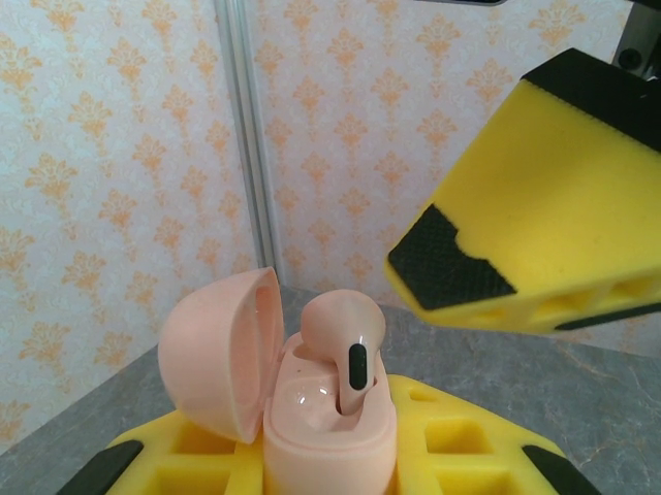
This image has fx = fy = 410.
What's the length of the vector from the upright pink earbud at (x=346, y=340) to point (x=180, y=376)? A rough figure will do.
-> 1 inch
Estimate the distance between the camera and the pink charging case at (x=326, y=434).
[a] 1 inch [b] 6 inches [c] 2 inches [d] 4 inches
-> c
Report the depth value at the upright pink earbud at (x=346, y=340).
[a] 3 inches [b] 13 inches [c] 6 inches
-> a
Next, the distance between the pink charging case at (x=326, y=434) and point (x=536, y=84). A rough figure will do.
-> 3 inches
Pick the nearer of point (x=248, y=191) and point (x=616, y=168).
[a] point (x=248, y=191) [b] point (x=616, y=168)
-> b
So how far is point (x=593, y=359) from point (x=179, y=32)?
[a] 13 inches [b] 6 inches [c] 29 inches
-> c
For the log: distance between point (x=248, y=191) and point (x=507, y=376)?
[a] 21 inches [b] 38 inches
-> a
